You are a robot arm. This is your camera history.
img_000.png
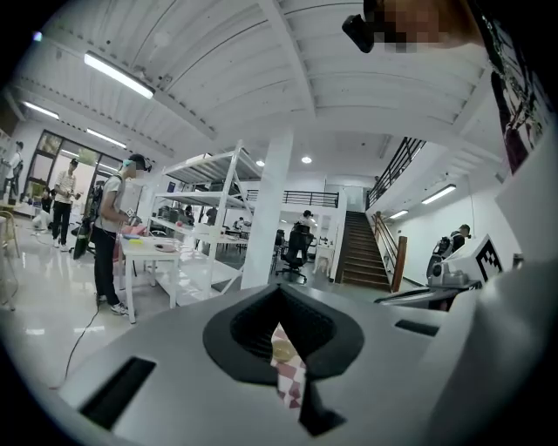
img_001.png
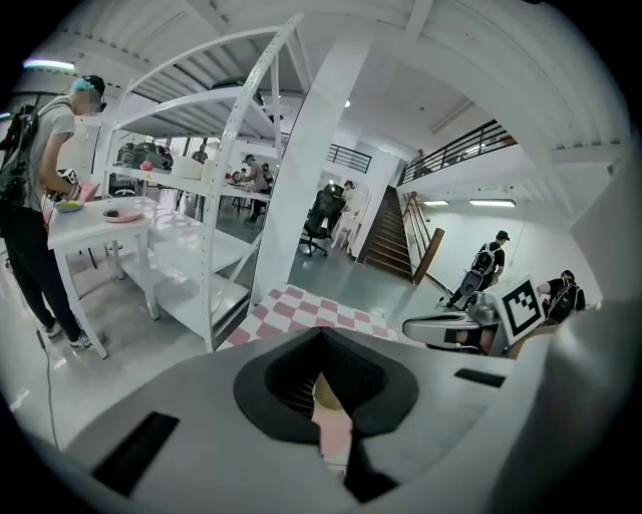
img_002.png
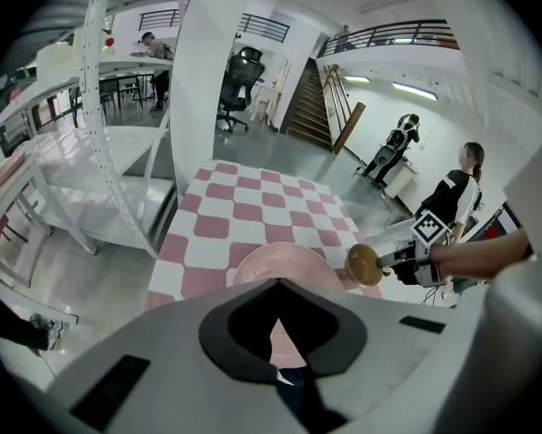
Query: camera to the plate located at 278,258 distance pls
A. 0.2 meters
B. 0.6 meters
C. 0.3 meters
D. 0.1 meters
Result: C
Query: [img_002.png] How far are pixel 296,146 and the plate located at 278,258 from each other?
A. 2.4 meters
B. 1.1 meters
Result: A
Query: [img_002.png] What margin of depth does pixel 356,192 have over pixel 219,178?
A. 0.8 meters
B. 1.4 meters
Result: B
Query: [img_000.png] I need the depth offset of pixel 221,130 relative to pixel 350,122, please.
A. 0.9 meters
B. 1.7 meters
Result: A
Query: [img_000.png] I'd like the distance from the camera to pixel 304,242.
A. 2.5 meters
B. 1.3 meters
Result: A
